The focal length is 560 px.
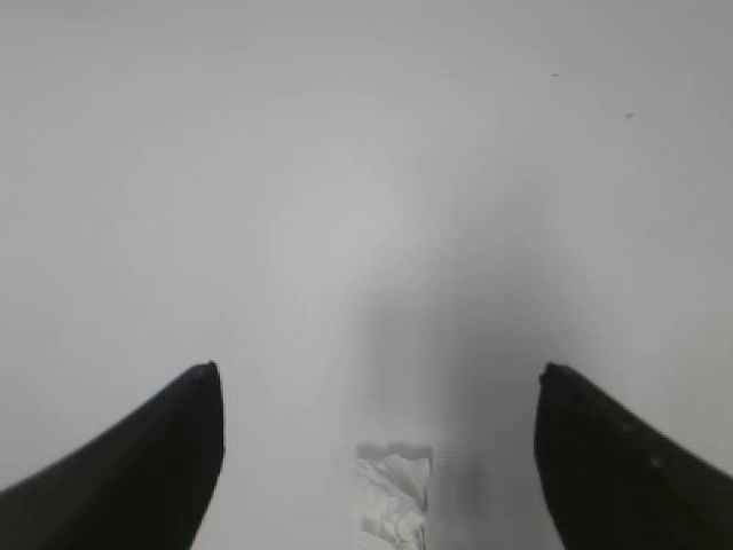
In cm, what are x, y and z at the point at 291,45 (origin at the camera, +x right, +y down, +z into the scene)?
(-4.9, -13.2, 34.9)

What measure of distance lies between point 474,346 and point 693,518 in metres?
0.266

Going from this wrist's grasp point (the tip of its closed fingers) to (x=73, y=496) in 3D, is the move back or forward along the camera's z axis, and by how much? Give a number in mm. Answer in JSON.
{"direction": "back", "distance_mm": 48}

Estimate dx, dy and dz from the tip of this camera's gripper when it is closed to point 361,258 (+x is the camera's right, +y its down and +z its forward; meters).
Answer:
(-0.008, -0.033, 0.220)

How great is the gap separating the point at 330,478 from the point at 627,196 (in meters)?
0.239

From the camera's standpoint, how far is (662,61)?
327 millimetres

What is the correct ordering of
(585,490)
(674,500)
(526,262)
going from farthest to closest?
(526,262)
(585,490)
(674,500)

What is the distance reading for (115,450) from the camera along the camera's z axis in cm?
8.3

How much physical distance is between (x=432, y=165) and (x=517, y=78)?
0.234 feet

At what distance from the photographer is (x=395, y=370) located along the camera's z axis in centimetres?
33.5

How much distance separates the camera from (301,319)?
342 millimetres

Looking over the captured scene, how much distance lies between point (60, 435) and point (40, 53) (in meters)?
0.245

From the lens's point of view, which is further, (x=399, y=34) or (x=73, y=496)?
(x=399, y=34)

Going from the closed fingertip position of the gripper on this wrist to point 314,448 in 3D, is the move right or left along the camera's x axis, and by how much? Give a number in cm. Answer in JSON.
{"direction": "left", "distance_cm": 3.6}

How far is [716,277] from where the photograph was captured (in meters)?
0.318

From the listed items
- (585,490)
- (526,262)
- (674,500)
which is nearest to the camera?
(674,500)

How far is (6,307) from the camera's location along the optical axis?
36.3 cm

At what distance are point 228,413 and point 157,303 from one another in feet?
0.267

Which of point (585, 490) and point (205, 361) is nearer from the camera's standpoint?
point (585, 490)

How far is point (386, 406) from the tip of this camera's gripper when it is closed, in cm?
22.2

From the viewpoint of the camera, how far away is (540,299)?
0.328 m

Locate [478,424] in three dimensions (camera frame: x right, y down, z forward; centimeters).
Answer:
(6.3, 9.6, 33.0)

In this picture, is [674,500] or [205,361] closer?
[674,500]

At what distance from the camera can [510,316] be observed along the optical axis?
330mm

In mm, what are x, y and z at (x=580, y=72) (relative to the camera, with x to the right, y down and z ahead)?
(123, -109, 331)

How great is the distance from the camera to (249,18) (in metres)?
0.352

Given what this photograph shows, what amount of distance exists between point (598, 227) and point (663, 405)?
106mm
